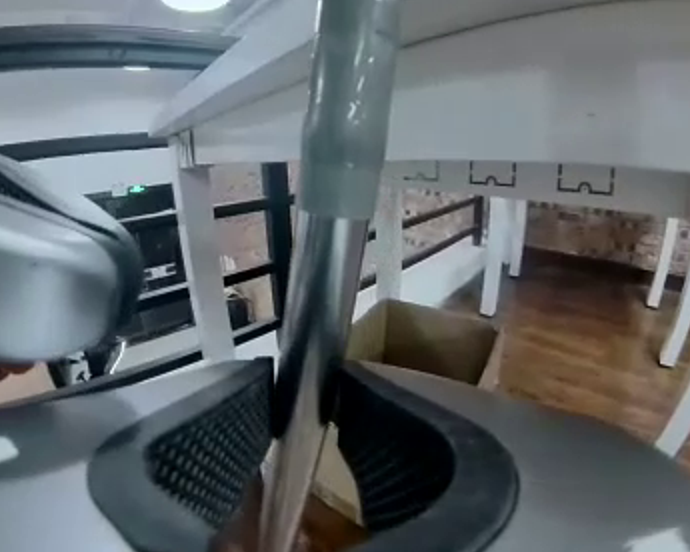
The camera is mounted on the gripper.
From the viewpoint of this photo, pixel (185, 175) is 377 millimeters away.
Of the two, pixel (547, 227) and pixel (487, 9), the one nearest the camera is pixel (487, 9).
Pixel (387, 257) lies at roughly 781 millimeters from the camera.
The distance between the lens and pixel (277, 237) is 767 millimeters.
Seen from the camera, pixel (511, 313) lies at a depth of 1206 millimeters.
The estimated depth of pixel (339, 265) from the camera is 84 millimeters.
